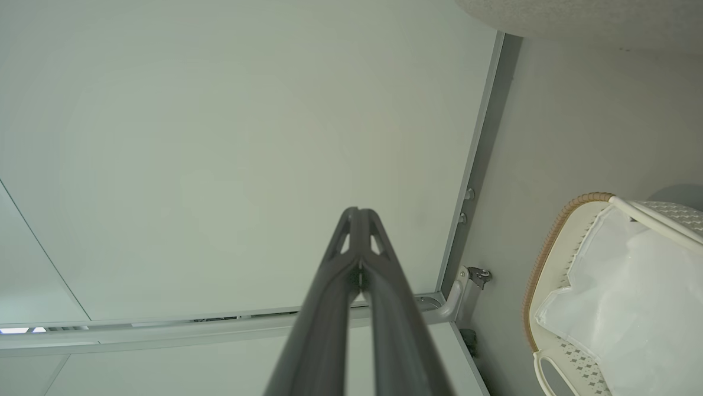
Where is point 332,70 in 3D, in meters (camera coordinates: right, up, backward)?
(-0.040, 0.278, -0.624)

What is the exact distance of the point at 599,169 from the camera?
48.5cm

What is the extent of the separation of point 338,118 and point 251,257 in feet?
1.553

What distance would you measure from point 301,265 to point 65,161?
2.070ft

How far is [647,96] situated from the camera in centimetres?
40.0

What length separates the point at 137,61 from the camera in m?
0.559

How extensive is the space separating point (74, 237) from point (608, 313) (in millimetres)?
1146

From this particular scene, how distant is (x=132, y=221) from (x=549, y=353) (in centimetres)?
93.9

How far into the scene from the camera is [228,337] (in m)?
0.847

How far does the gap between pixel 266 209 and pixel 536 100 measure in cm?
69.3

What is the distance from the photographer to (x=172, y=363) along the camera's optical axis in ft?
2.547

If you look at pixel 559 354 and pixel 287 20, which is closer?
pixel 559 354

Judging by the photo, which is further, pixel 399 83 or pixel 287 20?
pixel 399 83

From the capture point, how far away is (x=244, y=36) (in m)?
0.572

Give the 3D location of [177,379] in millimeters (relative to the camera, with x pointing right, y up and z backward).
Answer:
(-452, -473, -740)

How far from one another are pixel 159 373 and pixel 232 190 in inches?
20.78

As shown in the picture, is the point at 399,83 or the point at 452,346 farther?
the point at 452,346

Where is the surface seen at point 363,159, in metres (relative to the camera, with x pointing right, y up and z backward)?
(0.030, 0.099, -0.741)

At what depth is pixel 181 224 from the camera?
755mm

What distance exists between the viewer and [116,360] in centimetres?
77.2

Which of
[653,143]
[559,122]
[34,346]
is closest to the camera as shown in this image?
[653,143]

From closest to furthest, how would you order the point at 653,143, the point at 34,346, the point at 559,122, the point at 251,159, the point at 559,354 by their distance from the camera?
the point at 653,143 → the point at 559,354 → the point at 559,122 → the point at 251,159 → the point at 34,346

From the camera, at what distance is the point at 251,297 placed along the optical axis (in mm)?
928
